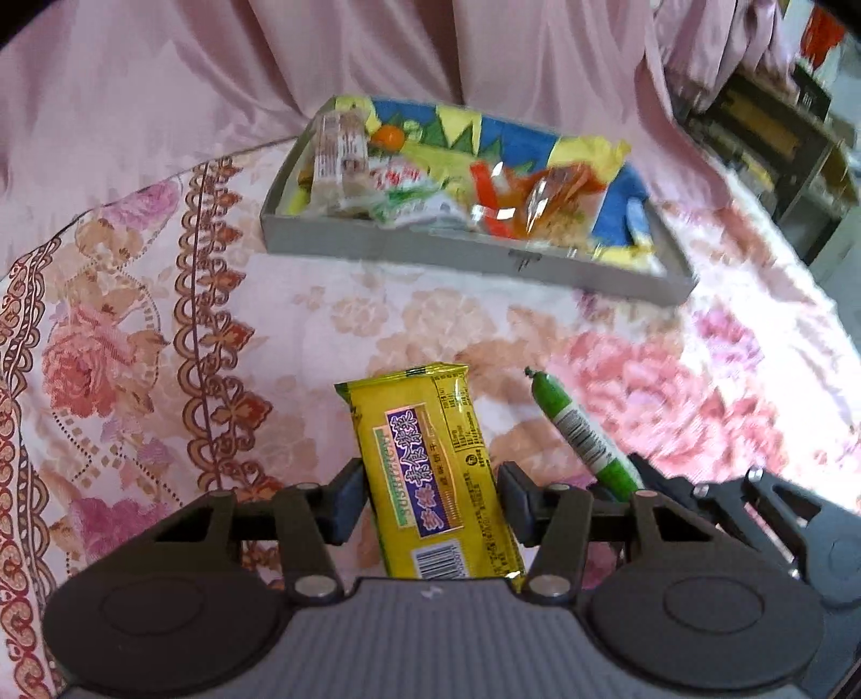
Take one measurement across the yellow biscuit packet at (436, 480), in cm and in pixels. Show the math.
Actual size: about 4.4 cm
Endpoints: (371, 499), (489, 466)
Size in pixels = sqrt((489 - 371)^2 + (499 - 466)^2) = 123 px
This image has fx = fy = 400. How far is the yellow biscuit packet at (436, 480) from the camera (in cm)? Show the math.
Depth = focal length * actual size / size in pixels = 400 * 4.4 / 123 = 14.3 cm
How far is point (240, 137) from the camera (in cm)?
33.6
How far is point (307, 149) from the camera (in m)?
0.31
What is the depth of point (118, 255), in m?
0.22
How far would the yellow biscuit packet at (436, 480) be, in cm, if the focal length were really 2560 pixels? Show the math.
Depth = focal length * actual size / size in pixels = 2560 * 4.4 / 123 = 91.6 cm
